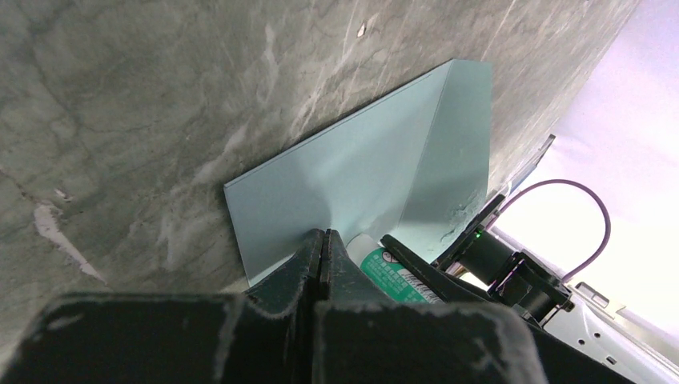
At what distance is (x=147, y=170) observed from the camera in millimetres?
74

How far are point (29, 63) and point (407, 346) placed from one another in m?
0.064

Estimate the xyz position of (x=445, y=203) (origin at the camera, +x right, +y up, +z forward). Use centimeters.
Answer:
(6.8, -0.6, 22.1)

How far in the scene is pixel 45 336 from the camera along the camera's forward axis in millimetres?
32

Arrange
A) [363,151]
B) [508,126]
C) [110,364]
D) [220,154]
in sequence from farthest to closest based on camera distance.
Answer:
[508,126] → [363,151] → [220,154] → [110,364]

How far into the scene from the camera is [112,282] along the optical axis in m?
0.086

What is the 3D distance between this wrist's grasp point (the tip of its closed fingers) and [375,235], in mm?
66

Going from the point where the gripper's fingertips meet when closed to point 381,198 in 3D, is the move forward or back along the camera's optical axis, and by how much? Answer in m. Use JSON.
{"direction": "forward", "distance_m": 0.030}

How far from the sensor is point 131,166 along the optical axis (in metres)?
0.071

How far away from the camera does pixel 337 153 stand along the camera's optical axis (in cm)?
12.3

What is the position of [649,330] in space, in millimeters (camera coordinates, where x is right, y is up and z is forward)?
(626, -275, 688)

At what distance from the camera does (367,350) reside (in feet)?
0.101

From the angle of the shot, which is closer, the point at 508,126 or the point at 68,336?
the point at 68,336

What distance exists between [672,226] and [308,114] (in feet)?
2.406

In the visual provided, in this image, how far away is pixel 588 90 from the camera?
558 millimetres

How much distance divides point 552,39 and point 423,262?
0.188 metres

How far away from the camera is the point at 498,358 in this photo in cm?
3.1

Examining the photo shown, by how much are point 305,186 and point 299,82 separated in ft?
0.130

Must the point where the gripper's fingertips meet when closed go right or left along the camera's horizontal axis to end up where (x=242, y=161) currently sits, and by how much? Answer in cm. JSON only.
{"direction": "left", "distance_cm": 2.0}

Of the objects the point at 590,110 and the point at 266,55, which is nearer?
the point at 266,55

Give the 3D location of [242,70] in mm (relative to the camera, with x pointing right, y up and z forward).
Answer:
(-21, 27, 76)

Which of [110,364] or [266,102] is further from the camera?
[266,102]

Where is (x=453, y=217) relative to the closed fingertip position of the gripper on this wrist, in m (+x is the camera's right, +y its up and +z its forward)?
(0.083, 0.002, 0.082)

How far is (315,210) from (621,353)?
0.440 m

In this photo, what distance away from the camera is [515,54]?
201 mm

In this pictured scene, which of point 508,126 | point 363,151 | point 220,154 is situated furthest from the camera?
point 508,126

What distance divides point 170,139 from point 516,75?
0.741 ft
